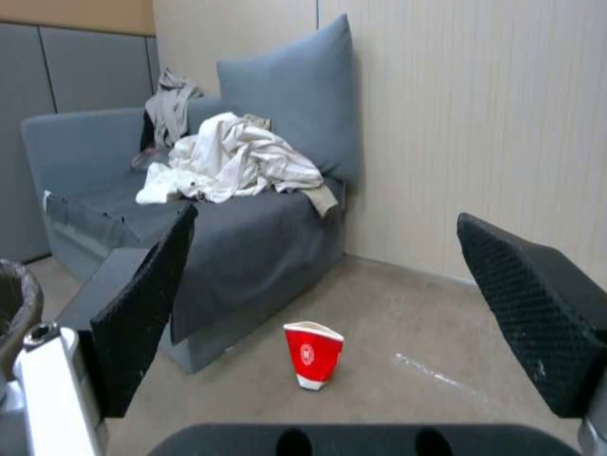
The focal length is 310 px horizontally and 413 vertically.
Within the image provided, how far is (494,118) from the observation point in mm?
910

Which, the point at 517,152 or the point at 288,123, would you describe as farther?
the point at 288,123

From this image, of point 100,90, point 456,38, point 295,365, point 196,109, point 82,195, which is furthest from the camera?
point 100,90

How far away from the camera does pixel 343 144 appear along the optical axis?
1113mm

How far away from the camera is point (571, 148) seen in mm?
818

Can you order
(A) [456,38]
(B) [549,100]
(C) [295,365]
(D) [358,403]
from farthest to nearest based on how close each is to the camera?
(A) [456,38] > (B) [549,100] > (C) [295,365] > (D) [358,403]

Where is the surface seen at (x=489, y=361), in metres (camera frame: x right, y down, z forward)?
(0.452, 0.240, 0.745)

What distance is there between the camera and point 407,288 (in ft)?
3.511

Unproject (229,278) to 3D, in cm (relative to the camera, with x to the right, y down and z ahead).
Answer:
(-18.9, 9.3, 78.9)

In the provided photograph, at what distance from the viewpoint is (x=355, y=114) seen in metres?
1.117

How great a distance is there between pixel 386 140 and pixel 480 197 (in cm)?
34.4

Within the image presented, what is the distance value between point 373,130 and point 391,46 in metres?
0.221

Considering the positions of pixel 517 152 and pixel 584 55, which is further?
pixel 517 152

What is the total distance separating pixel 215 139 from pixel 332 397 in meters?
0.734

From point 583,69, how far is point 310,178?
0.760 m

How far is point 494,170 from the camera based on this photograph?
938mm

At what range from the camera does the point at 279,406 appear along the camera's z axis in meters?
0.693

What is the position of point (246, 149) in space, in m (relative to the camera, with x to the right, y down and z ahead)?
(-0.193, -0.204, 1.054)

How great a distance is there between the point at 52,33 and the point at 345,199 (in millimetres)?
1602

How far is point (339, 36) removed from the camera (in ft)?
3.400

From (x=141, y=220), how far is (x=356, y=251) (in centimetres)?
81.2

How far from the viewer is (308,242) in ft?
3.299

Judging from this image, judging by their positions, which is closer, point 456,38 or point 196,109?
point 456,38
